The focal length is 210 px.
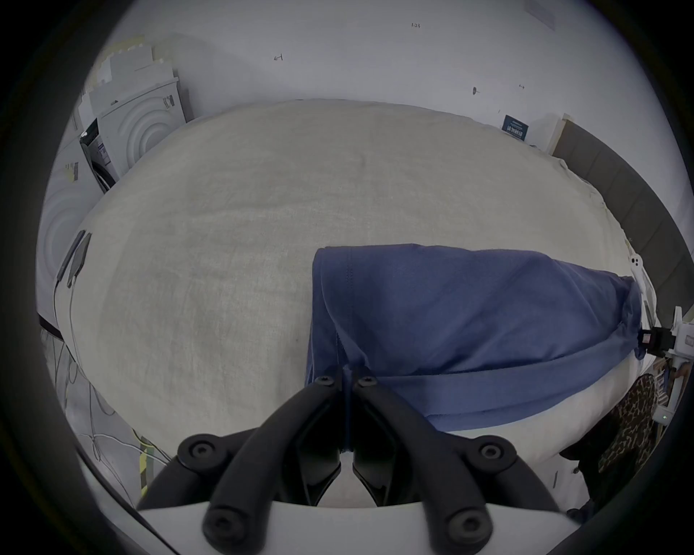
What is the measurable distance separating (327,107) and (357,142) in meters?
0.397

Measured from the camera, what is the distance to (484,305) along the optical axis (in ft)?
0.436

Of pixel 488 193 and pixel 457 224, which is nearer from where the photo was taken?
pixel 457 224

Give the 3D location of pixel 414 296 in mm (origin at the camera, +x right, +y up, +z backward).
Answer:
(45, -12, -133)

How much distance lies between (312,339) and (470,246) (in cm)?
17.0

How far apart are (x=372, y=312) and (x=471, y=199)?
0.717 ft

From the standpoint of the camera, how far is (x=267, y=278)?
15.2cm

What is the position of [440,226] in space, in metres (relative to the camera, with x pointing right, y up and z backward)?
(0.095, 0.053, -0.192)

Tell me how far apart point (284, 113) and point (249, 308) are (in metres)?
0.635

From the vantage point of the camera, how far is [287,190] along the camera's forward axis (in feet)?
0.714

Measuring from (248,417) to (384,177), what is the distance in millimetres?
276

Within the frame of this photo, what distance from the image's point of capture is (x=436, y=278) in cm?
13.7

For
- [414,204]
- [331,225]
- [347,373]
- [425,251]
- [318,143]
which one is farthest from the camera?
[318,143]

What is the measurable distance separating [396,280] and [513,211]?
25.1 cm

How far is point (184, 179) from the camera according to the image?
253 mm

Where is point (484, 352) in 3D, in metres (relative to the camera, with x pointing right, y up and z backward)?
(0.097, -0.053, -0.119)

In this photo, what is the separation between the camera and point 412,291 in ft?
0.439

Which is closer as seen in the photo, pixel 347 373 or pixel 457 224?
pixel 347 373

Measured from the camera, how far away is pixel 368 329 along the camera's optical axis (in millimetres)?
128

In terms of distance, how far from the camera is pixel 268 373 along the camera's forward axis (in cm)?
11.5

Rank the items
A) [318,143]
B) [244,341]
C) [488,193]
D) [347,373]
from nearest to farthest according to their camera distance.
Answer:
[347,373]
[244,341]
[488,193]
[318,143]

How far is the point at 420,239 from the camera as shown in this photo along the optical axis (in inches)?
7.11

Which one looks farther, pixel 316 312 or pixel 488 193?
pixel 488 193
